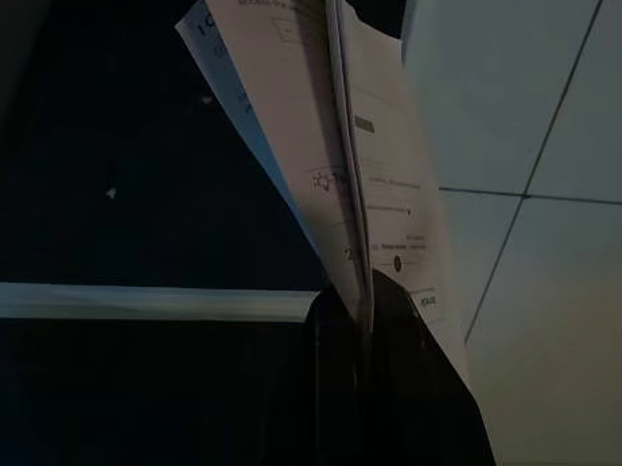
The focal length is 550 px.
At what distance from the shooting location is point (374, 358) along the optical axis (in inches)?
3.05

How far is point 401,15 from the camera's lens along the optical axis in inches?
20.23

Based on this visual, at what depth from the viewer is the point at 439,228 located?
0.468 feet

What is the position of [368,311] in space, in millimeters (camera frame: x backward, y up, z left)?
(-87, -12, -9)

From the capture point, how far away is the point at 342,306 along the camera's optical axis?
8.8 cm

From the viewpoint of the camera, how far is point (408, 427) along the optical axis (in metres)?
0.07

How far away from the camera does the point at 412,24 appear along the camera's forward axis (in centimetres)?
52.0

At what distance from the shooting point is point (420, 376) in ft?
0.24

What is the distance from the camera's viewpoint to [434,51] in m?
0.54

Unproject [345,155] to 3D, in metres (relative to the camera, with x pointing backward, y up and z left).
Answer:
(-0.102, 0.015, -0.006)

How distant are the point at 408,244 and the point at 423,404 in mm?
51

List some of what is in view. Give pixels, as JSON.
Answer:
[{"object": "dark mat", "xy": [147, 167]}]
